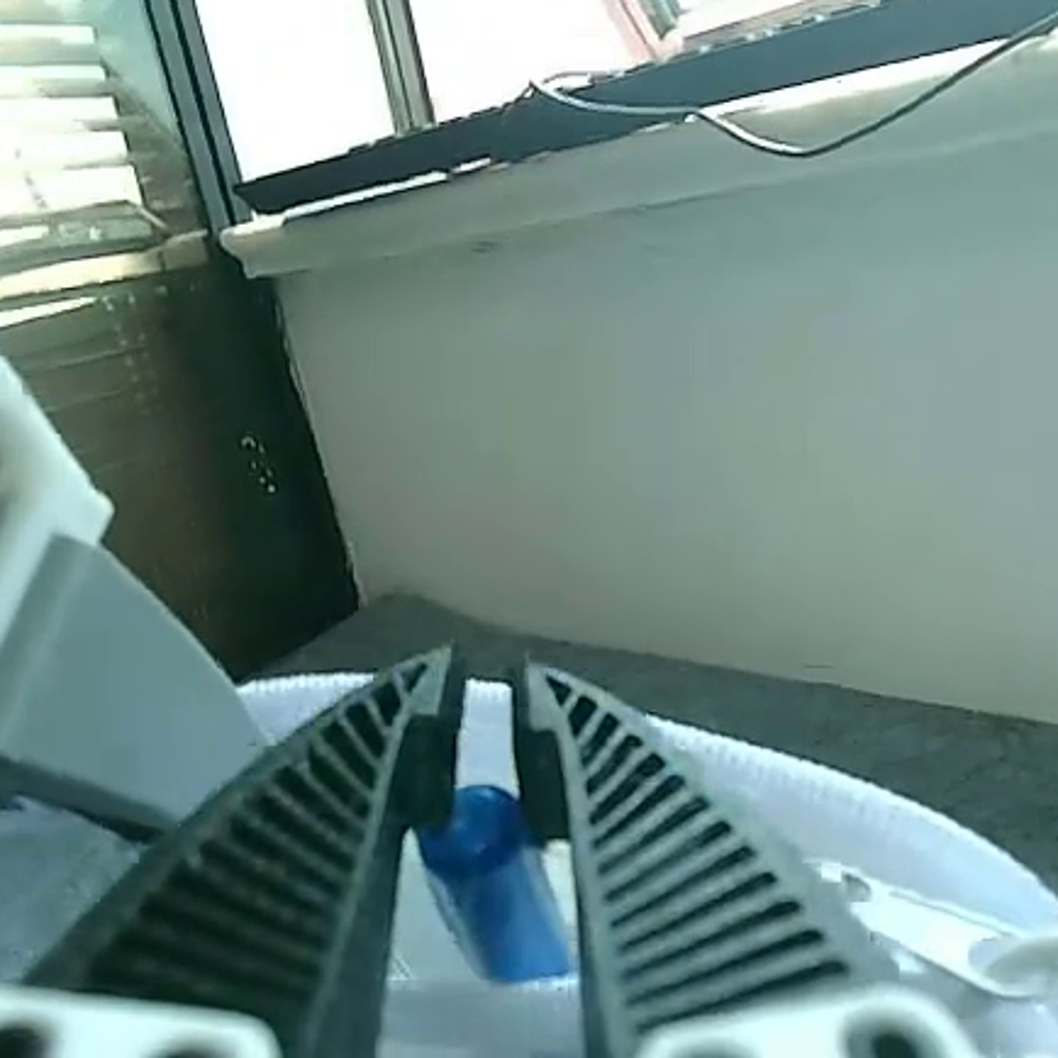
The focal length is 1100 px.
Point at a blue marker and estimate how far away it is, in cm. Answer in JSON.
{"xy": [483, 861], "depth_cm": 11.8}
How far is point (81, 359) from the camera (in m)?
0.655
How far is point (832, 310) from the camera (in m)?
0.473
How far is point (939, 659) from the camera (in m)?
0.505
